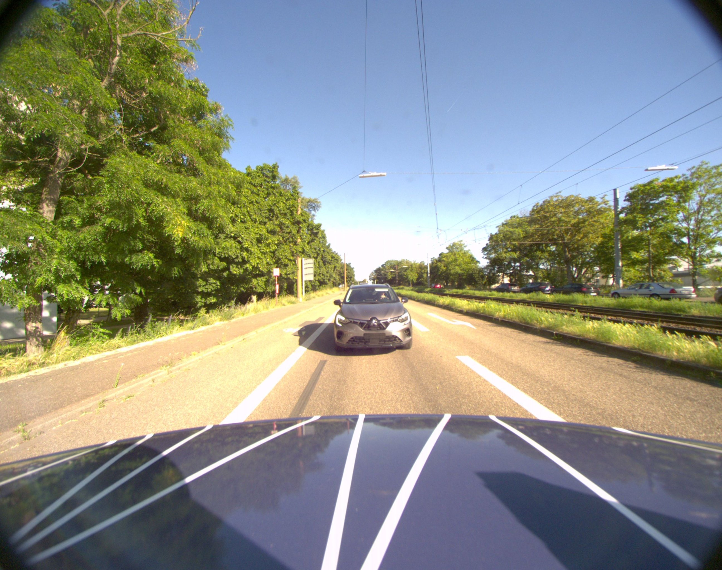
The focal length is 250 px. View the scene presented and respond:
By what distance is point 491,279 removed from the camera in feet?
178

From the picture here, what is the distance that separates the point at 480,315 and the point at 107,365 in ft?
39.9

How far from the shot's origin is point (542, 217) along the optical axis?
34.7m

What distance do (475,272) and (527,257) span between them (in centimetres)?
2235

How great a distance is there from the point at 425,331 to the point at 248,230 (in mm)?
10194

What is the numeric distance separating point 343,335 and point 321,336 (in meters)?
3.42

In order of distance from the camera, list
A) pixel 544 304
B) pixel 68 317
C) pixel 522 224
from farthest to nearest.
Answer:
pixel 522 224, pixel 544 304, pixel 68 317

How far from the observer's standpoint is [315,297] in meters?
33.6

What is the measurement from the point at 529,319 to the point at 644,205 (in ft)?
95.2

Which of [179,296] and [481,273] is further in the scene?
[481,273]

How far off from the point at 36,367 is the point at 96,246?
122 inches

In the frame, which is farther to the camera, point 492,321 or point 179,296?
point 179,296

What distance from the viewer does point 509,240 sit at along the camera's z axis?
47.3 meters

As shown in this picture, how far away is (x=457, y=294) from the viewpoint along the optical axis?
32.0 meters

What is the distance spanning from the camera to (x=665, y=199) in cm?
2193

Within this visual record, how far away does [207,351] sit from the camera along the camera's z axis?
6.75 m

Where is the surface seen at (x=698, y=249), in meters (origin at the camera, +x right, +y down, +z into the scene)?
(32.45, -3.72, 24.49)

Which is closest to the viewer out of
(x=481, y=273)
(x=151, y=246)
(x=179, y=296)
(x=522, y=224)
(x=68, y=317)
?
(x=68, y=317)

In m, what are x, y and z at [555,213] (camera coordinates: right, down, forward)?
(24.40, -9.47, 32.12)

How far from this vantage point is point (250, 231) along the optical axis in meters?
13.0

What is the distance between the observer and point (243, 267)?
12038 mm

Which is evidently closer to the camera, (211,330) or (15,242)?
(15,242)

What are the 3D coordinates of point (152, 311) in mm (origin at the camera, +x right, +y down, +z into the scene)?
(-11631, 1337, 14049)
